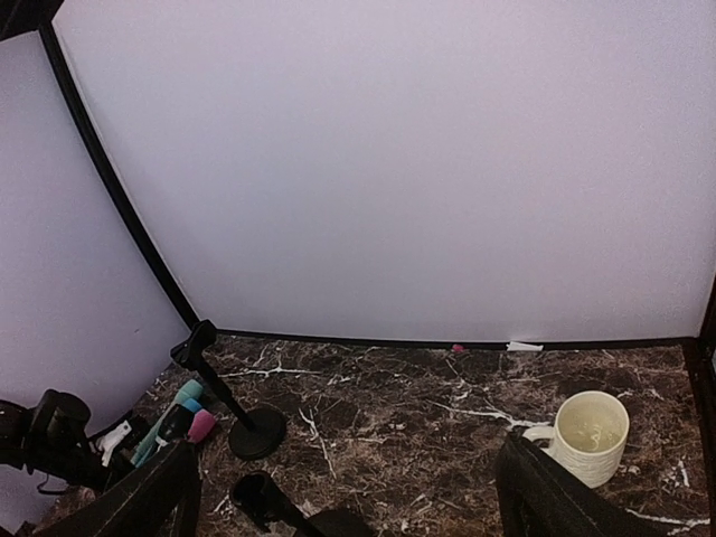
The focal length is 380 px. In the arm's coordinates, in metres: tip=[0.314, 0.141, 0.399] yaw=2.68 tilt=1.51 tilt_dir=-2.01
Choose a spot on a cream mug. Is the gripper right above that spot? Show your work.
Cream mug: pixel (587, 435)
Where the gripper would land: below the picture
Error right in the picture ≈ 0.201 m
Error up in the picture ≈ 0.178 m
Picture right, in the arm's axes = (cos(yaw), sin(yaw)) = (cos(2.68), sin(2.68)) = (-0.895, 0.445)
Picture up, in the arm's axes = (-sin(yaw), cos(yaw)) = (-0.445, -0.895)
Move = error right × picture right + error up × picture up = 0.201 × (-0.895, 0.445) + 0.178 × (-0.445, -0.895) = (-0.259, -0.070) m
Goal = tip + move = (0.314, 0.141) + (-0.259, -0.070) = (0.055, 0.071) m
Length of the move = √((-0.259)² + (-0.070)²) = 0.268 m
Lined up (within 0.02 m)? 0.268 ≥ 0.02, so no
